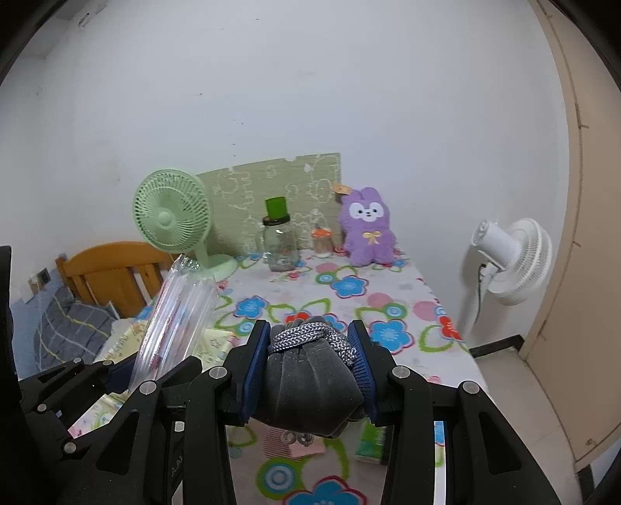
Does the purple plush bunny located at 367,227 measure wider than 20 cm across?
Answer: no
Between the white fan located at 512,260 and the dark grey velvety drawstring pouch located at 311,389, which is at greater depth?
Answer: the white fan
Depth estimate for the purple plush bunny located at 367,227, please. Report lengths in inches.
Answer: 22.8 in
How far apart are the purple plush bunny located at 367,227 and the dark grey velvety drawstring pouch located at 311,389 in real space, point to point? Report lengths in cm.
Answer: 53.5 cm
